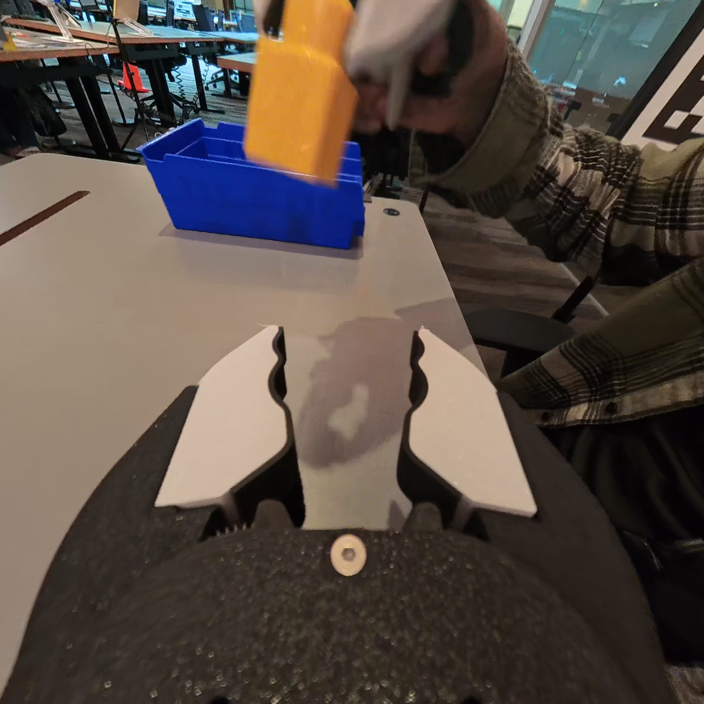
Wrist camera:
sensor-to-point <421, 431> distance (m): 0.08
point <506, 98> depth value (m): 0.21
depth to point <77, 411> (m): 0.23
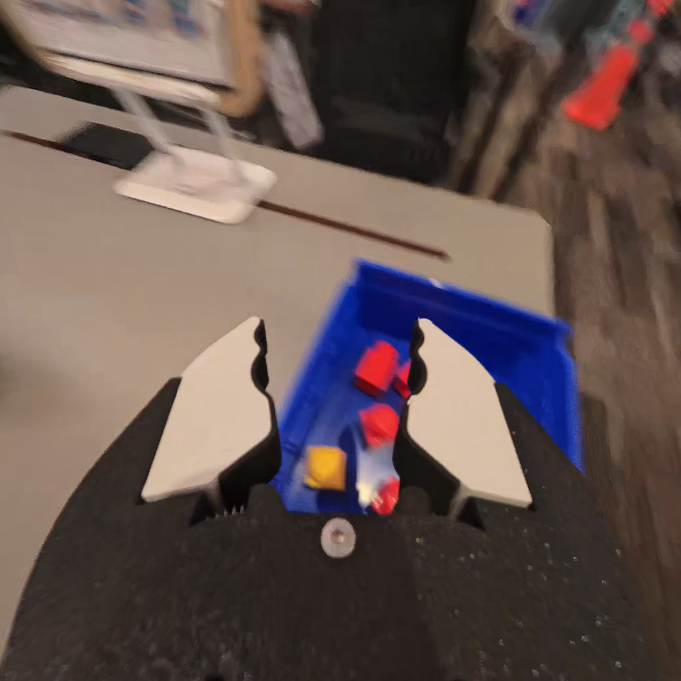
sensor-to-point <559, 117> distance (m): 2.36
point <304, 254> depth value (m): 0.44
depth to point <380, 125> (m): 1.05
